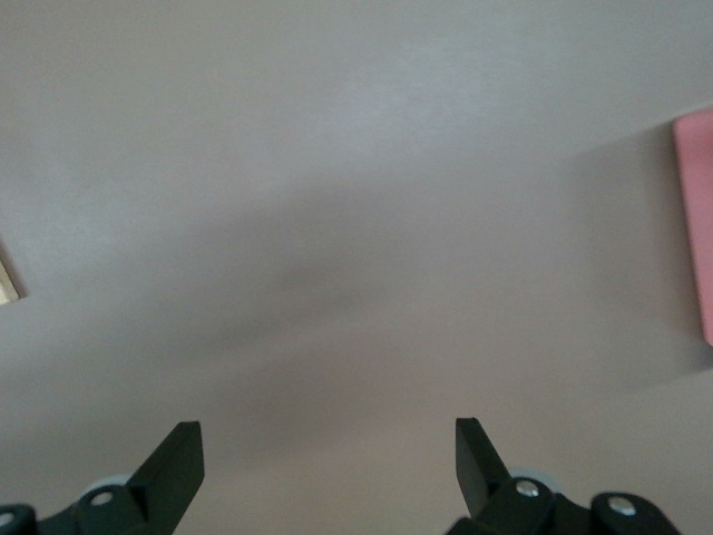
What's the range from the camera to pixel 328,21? 45.8 cm
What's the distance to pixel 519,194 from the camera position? 50.5 cm
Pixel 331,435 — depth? 58.5 cm
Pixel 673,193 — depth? 50.5 cm
